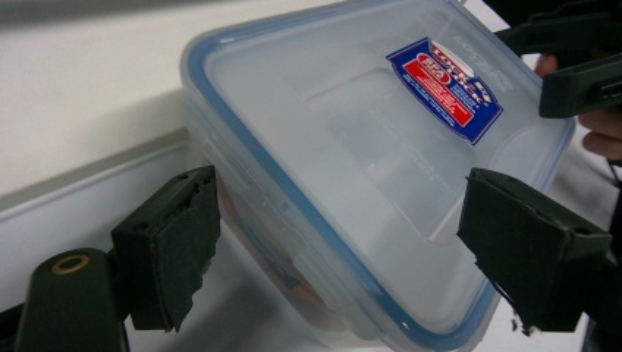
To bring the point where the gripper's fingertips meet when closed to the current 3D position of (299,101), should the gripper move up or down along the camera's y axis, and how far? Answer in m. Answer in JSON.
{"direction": "up", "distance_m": 0.031}

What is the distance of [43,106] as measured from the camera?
0.125m

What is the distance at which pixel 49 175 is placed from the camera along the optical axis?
11.6 cm

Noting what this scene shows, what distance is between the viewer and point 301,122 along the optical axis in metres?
0.099

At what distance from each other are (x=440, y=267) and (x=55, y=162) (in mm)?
139

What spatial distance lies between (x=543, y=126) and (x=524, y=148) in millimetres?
31

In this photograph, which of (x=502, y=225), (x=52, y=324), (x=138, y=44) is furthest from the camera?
(x=138, y=44)

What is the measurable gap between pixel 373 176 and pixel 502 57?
5.71 inches

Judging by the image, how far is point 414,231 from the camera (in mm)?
95

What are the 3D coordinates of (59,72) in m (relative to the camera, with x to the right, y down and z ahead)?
(-0.107, -0.044, 0.134)

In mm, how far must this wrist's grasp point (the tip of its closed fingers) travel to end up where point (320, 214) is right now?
31

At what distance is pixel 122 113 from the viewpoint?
5.40 inches

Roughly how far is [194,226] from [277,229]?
0.076 feet

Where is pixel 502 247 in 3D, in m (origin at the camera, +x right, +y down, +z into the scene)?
(0.045, 0.017, 0.075)

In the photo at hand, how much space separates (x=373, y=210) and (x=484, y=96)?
96 mm

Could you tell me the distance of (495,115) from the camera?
144 mm

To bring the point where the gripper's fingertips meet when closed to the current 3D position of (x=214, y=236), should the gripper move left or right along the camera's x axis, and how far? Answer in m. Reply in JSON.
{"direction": "left", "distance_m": 0.037}

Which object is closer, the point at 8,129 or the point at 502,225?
the point at 502,225

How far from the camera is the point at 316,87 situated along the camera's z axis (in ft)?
0.357

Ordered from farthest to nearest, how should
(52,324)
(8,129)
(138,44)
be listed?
(138,44) → (8,129) → (52,324)

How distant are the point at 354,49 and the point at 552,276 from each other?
0.333ft

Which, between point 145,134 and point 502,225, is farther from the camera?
point 145,134

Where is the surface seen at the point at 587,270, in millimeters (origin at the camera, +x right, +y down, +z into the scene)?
(53, 18, 61)

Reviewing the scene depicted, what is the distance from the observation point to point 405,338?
0.078m

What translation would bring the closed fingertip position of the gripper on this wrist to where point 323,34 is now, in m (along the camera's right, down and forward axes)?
(-0.005, -0.064, 0.012)

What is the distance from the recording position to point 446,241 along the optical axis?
9.1 centimetres

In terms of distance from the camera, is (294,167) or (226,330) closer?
(294,167)
